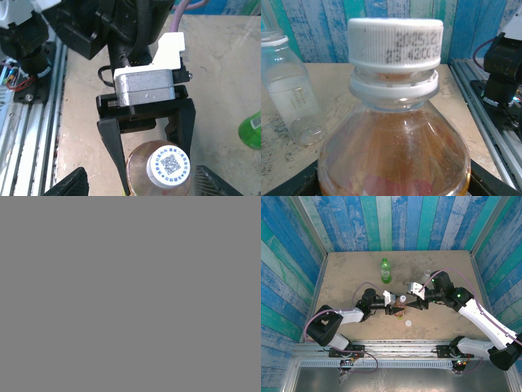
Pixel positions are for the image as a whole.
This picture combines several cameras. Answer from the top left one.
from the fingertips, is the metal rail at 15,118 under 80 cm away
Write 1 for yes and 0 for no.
1
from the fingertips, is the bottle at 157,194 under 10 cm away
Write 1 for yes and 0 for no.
1
